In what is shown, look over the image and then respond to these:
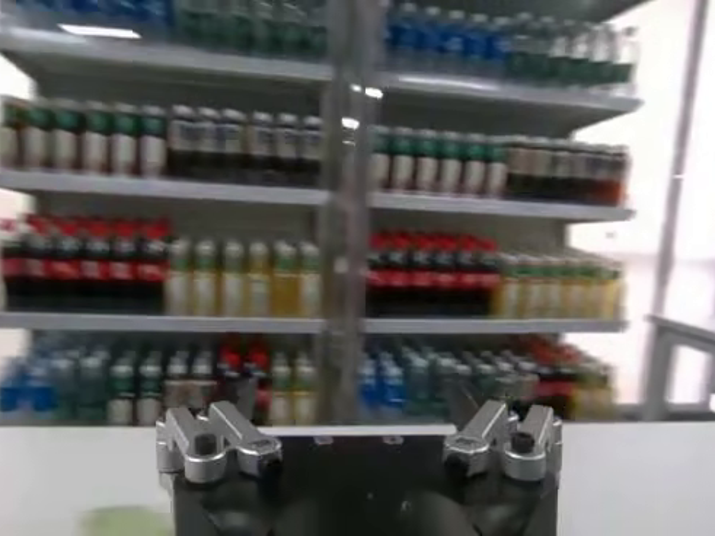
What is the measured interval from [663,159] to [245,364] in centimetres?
194.0

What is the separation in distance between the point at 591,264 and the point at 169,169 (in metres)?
1.28

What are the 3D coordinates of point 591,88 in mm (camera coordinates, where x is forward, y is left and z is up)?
(1562, -736, 567)

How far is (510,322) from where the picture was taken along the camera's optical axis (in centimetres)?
145.3

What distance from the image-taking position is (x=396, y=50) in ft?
4.57

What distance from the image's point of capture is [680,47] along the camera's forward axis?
2050 mm

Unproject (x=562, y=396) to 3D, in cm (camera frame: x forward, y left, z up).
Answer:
(153.3, -63.7, -40.3)

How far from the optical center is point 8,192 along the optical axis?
4.768 feet

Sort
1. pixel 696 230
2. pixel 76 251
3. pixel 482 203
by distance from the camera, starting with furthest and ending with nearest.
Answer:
pixel 696 230 > pixel 482 203 > pixel 76 251

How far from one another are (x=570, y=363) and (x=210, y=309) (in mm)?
1110

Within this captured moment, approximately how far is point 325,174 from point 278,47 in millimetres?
366

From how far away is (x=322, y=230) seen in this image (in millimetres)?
1523

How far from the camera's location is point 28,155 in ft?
3.68

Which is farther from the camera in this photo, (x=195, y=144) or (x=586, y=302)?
(x=586, y=302)

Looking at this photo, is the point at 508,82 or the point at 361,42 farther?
the point at 508,82

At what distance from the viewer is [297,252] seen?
1.36m

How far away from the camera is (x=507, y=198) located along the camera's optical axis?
149.6 centimetres

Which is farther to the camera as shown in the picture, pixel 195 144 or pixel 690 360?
pixel 690 360

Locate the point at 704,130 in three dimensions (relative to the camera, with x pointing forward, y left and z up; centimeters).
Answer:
(215.3, -148.1, 59.0)

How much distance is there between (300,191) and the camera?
129.0cm

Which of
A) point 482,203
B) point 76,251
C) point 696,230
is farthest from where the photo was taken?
point 696,230

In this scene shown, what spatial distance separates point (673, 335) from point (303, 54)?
1.26 m

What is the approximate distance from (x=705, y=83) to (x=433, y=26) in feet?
4.75
